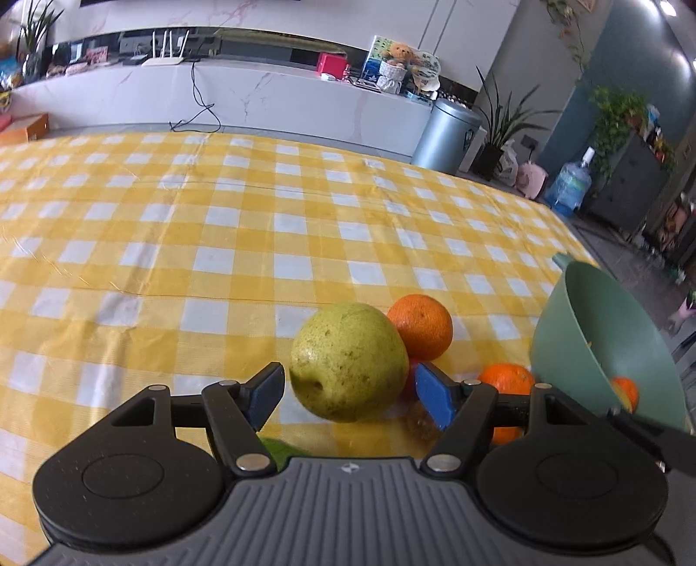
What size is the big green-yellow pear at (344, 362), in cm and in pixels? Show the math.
Physical size ≈ 5.8 cm
Opposite edges: (290, 380), (403, 343)
Size in the image = √((403 - 290)² + (380 - 343)²) = 119 px
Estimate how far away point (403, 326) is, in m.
0.207
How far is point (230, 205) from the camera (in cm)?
28.8
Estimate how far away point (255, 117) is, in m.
1.377
